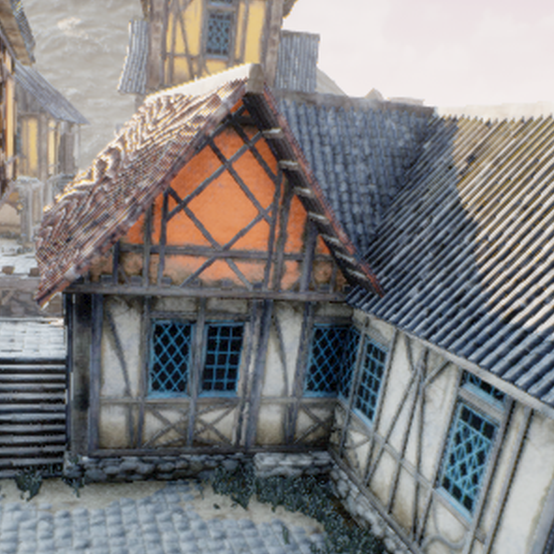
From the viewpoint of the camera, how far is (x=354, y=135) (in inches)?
447

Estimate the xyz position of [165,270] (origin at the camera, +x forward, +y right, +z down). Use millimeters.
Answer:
(8548, -1627, -61)

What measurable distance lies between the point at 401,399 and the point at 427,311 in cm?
150

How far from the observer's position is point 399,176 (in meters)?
11.3

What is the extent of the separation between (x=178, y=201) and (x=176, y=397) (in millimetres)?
3259

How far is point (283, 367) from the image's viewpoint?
397 inches

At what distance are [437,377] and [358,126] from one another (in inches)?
209

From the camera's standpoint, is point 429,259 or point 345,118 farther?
point 345,118

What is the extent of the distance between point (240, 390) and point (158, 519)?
8.30ft

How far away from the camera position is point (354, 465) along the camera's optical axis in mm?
9890

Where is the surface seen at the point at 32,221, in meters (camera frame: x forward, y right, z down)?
(29.57, -12.39, -2.70)

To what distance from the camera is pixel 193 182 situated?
842cm

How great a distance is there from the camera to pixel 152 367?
9.35 meters

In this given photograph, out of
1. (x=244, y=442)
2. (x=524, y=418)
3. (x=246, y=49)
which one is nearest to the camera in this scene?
(x=524, y=418)

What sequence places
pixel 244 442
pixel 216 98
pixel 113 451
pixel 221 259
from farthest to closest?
pixel 244 442, pixel 113 451, pixel 221 259, pixel 216 98

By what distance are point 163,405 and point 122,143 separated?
6.71m

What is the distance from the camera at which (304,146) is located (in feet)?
35.8

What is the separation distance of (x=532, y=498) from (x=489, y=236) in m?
3.50

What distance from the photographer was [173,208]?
27.5 feet

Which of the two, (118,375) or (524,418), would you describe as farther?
(118,375)

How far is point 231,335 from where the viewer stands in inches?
382

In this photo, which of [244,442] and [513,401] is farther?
[244,442]

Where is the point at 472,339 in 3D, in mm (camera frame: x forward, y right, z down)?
(7145, 2192, 767)
